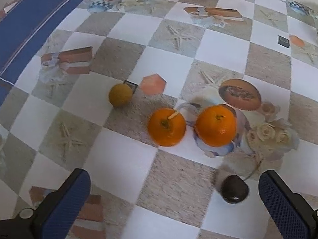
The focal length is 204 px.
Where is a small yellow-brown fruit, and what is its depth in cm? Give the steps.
Position in the image: (120, 95)
Opposite edges: (110, 102), (130, 87)
Size in the image = √((130 - 110)² + (102 - 87)²) = 25 px
Real size ≈ 2.7 cm
Distance from the camera = focal length × real size / size in the image = 204 × 2.7 / 25 = 22.0 cm
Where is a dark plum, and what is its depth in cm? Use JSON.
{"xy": [233, 189], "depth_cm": 16.7}
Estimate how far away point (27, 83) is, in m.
0.24
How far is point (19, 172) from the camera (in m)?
0.19
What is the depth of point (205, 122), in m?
0.19
